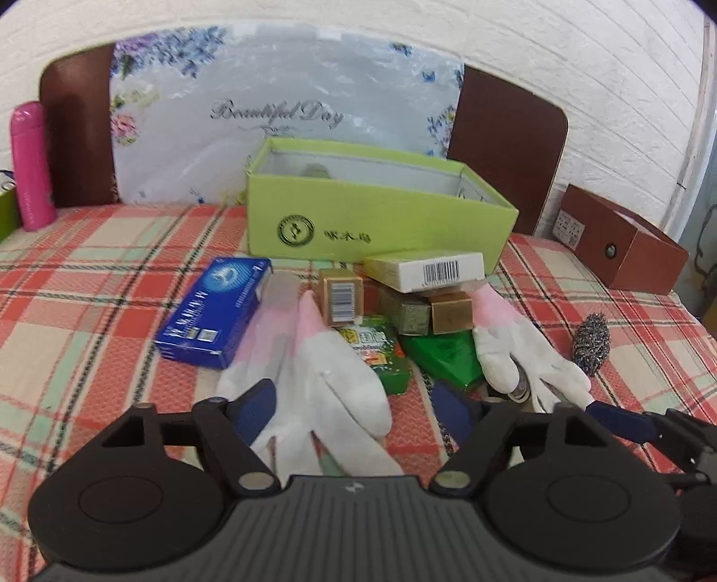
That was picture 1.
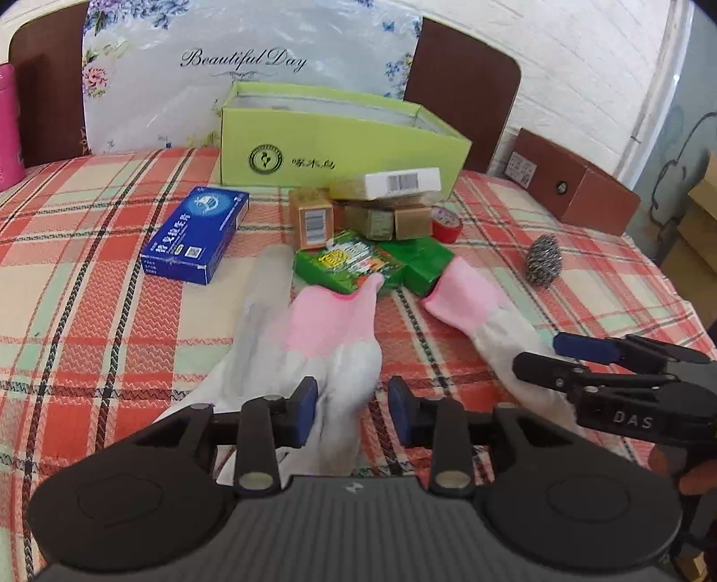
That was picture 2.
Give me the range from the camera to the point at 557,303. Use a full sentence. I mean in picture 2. Measured from the camera, the point at 557,303 is 31 centimeters away.
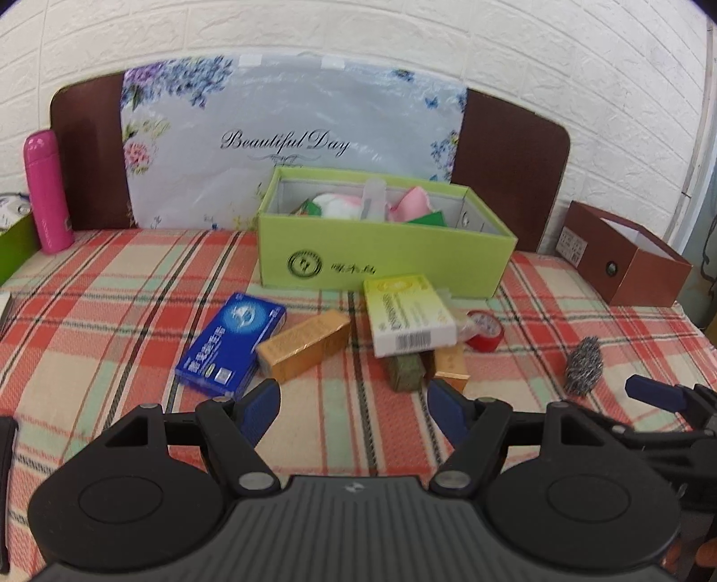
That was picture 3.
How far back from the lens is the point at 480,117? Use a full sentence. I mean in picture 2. Along the camera's viewing axis, the point at 480,117 is 48 centimeters out.
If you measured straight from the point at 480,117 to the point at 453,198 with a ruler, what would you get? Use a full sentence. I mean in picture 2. The actual distance between the point at 480,117 and the point at 453,198 is close to 21 centimeters.
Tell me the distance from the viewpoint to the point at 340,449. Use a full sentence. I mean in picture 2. The z-distance from the camera to the point at 340,449 is 15 centimeters.
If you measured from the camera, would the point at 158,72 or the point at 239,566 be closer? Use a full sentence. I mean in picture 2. When the point at 158,72 and the point at 239,566 are compared by distance to the camera, the closer is the point at 239,566.
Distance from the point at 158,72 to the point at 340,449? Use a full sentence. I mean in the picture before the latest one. As the crow flies, the point at 340,449 to the point at 158,72 is 49 centimeters.
